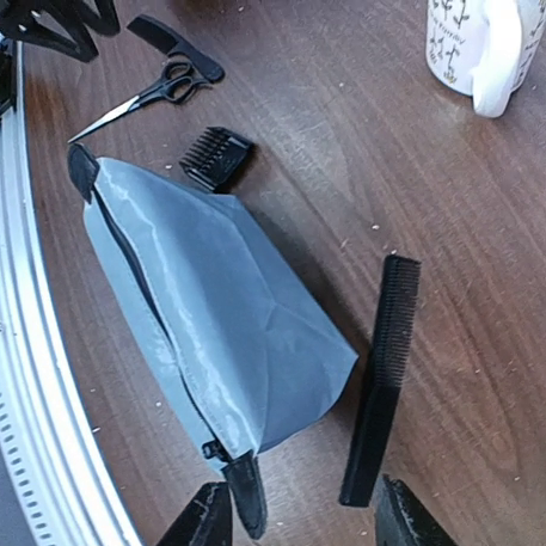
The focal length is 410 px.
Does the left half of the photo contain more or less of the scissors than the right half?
more
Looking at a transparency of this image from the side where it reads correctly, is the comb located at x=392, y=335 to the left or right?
right
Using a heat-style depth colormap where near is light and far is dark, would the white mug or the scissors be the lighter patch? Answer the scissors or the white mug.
the white mug
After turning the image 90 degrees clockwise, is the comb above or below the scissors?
below
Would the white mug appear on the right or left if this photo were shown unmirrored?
right
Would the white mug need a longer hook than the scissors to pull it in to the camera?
no
